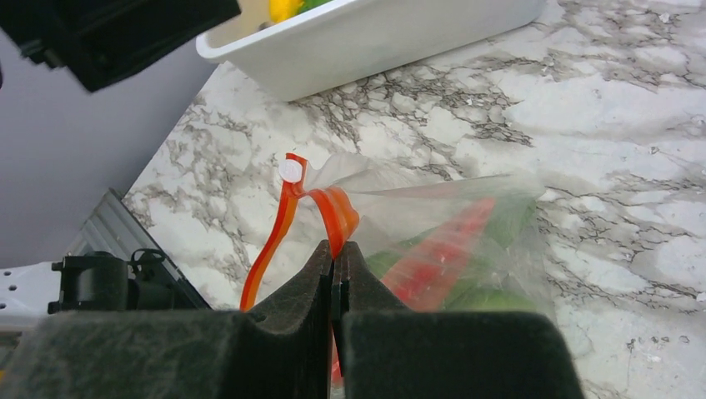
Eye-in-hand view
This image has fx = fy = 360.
distance from pixel (x=224, y=17) to pixel (x=489, y=56)? (Unit: meters) Answer in JSON.
Answer:
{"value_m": 0.348}
Is the camera closer to pixel (x=142, y=252) than to pixel (x=138, y=19)? Answer in JSON.
Answer:
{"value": false}
Tell me the depth offset from pixel (x=519, y=211) to pixel (x=88, y=202). (Unit: meters) Answer in JSON.
Answer:
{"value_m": 0.304}
Compared with pixel (x=627, y=59), is pixel (x=489, y=56) closer to the camera? Answer in JSON.
Answer:
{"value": false}
Length of the straight line joining pixel (x=519, y=211) and pixel (x=142, y=252)? (Unit: meters) Answer in JSON.
Answer:
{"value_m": 0.547}
distance camera pixel (x=224, y=17)
(Unit: meters) Answer in JSON.
Answer:
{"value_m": 0.190}
Calculate the distance from pixel (x=88, y=202) to pixel (x=627, y=59). (Unit: meters) Answer in JSON.
Answer:
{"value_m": 0.832}
